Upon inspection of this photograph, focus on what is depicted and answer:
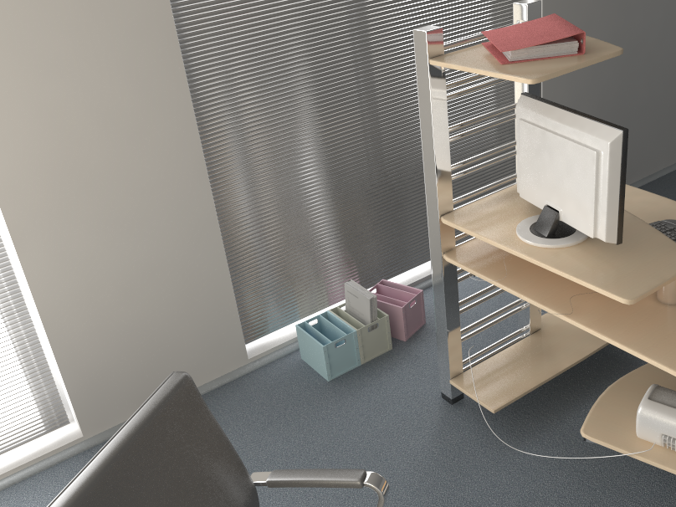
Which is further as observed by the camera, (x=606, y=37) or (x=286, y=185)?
(x=606, y=37)

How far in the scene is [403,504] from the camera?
2.70m

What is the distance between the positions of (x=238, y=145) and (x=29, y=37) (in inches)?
37.4

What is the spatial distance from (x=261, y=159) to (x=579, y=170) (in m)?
1.51

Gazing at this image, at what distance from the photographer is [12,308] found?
292cm

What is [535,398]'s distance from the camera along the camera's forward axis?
10.2ft

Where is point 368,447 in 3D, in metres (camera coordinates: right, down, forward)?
(0.12, 0.78, 2.99)

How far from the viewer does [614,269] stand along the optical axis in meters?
2.25

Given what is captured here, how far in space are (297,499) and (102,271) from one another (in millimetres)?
1183

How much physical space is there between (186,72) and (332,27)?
0.71 metres

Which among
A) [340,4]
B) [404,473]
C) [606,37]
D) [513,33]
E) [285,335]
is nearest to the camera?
[513,33]

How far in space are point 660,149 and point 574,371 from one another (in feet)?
7.57

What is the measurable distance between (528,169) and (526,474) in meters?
1.13

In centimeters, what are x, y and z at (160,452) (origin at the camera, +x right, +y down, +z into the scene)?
(-40, 44, 167)

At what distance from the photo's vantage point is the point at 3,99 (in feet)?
8.52

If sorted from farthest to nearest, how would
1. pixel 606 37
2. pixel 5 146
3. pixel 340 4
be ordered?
pixel 606 37
pixel 340 4
pixel 5 146

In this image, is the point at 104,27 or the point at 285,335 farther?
the point at 285,335

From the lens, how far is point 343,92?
344cm

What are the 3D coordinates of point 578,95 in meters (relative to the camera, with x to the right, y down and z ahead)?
(1.39, -0.91, 4.25)

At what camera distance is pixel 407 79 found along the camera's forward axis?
11.9 ft

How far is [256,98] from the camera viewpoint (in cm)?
320

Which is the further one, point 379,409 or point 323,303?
point 323,303

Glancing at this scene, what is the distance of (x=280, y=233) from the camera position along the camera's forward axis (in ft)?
11.5
